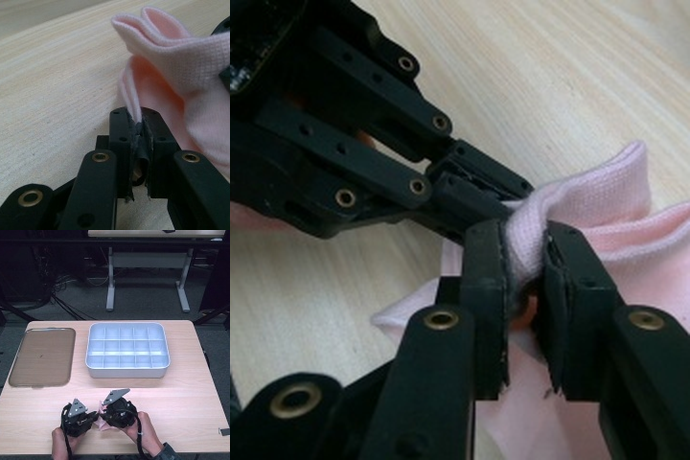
Query: Which is further into the scene, point (595, 112) or the knit at (526, 252)?
Result: point (595, 112)
Query: Which is further into the scene, point (489, 56) or point (304, 100)?
Result: point (489, 56)
Query: Which is further into the scene, point (543, 394) or point (275, 372)?
Result: point (275, 372)
Query: Let me check the distance from the knit at (526, 252) to point (595, 112). (in cm) Leave out the unit.
Result: 11.6
Query: Is it more than 5.4 cm from the camera to point (656, 258)? Reply YES or NO.
Result: YES
Query: Can you tell how far point (590, 223) is from the camera, in cm? Leave out the unit.
Result: 12.5
